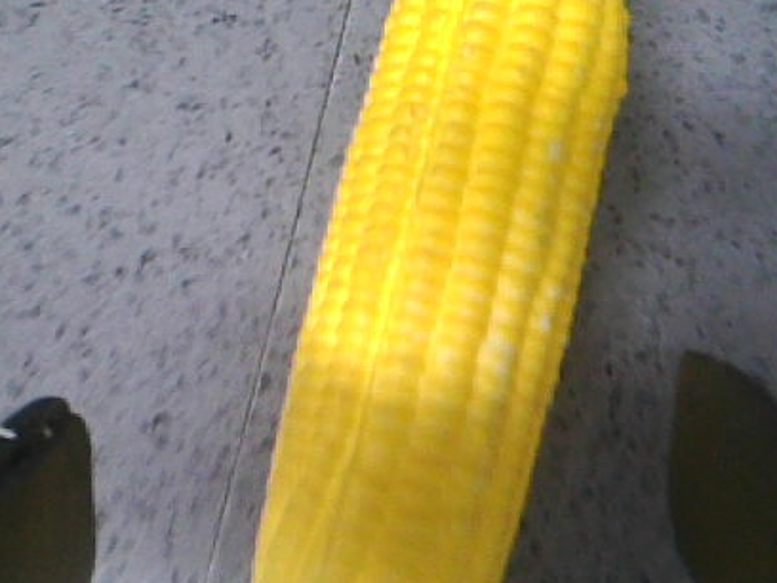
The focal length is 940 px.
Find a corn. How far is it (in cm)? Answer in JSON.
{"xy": [444, 292], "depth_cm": 16.2}
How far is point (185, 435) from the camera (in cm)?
20.1
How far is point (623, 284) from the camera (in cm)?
20.5
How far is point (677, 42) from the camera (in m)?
0.221
